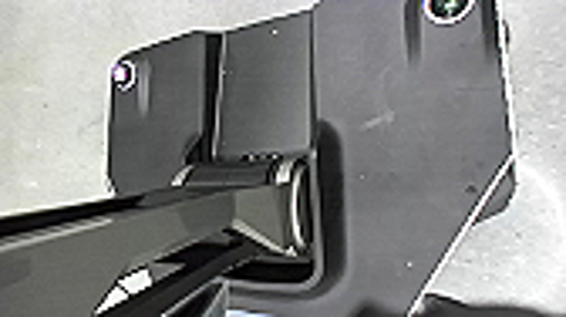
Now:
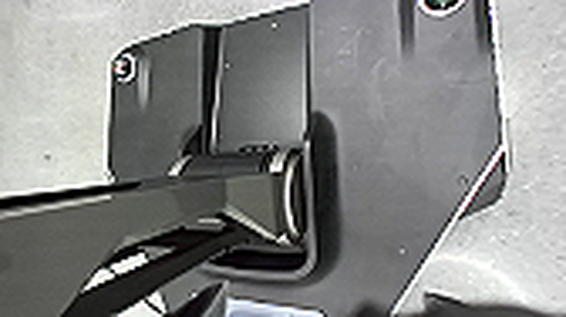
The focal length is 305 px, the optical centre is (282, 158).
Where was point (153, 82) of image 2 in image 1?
[153, 89]
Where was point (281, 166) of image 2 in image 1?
[288, 176]
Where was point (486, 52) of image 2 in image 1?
[493, 58]
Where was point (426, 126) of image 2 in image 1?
[433, 135]
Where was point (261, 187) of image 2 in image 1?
[268, 200]
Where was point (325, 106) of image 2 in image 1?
[330, 114]
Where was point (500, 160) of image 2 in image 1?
[509, 168]
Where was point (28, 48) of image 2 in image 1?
[25, 53]
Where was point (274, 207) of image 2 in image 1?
[281, 219]
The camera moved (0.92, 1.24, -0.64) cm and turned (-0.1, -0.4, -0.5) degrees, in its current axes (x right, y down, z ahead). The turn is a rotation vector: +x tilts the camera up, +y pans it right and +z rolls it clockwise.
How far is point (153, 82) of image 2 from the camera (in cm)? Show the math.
Match in image 1: (153, 89)
Lens distortion: small
Corrected for the turn = (153, 89) rotated by (0.1, 0.4, 0.5) degrees = (156, 88)
Parallax in y = 88 - 82 = 6 px, too small to triangulate
Depth by eye ≈ 56.5 cm
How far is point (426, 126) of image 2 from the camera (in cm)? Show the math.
Match in image 1: (433, 135)
Lens distortion: small
Corrected for the turn = (433, 135) rotated by (0.1, 0.4, 0.5) degrees = (436, 136)
Parallax in x = 436 - 426 = 10 px
Pixels from centre = 436 - 282 = 154 px
Depth = (focal length × move right - pixels from centre × move ahead) / parallax = (305 × 0.92 - 154 × (-0.64)) / 10 = (280.6 - (-98.56)) / 10 = 379.16 / 10 = 37.9 cm
